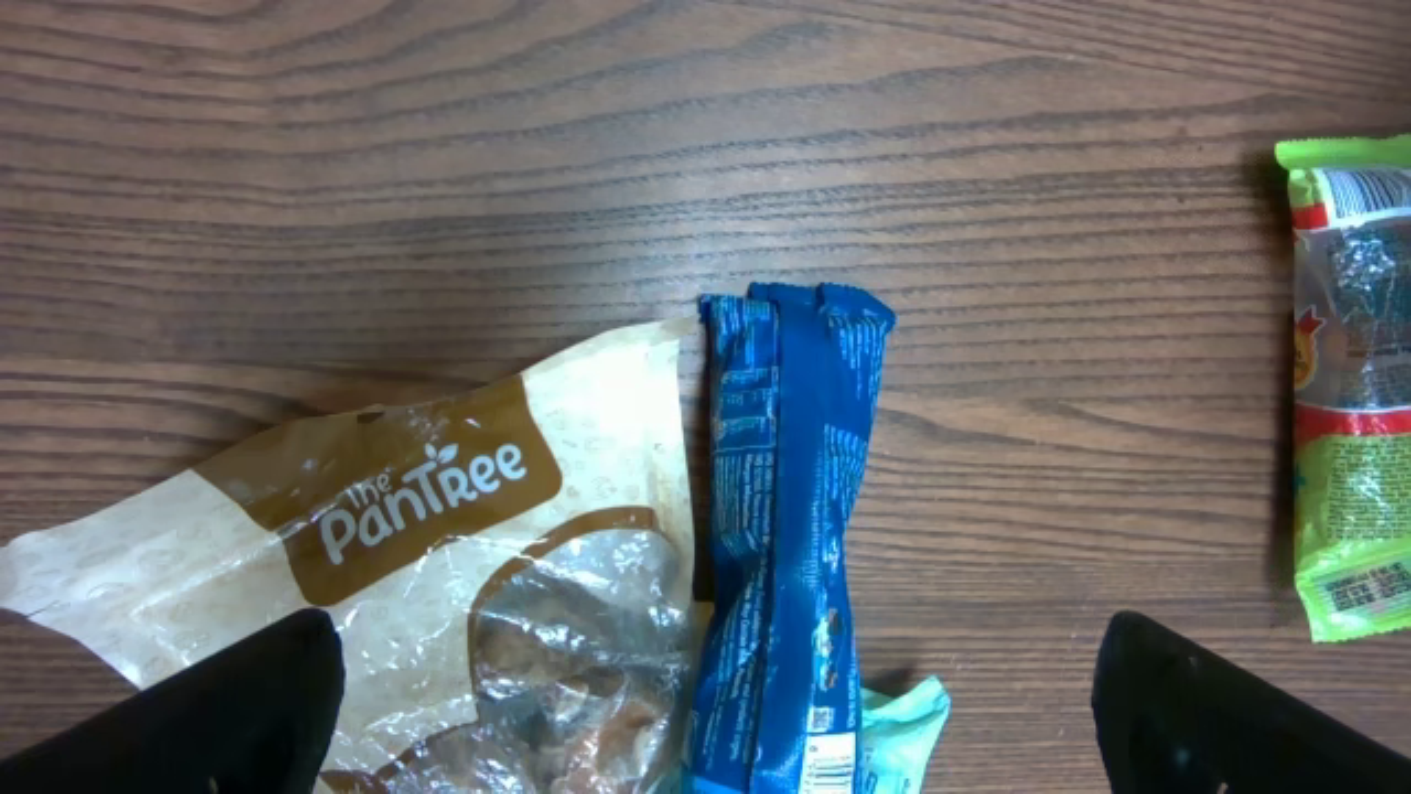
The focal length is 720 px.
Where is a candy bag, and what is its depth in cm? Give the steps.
Position in the image: (1350, 175)
Edges: (1343, 139), (1359, 635)
Size in pixels = sqrt((1359 - 1343)**2 + (635 - 139)**2) = 496 px
Actual size ~ 18.6 cm
Depth = focal length * actual size / size in pixels = 720 * 18.6 / 496 = 27.0 cm
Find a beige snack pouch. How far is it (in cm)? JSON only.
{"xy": [468, 519], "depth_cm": 18.6}
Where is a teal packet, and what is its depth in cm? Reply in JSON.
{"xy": [905, 720], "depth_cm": 23.5}
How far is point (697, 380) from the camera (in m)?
0.23
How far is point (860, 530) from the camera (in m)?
0.25
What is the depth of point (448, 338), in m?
0.22
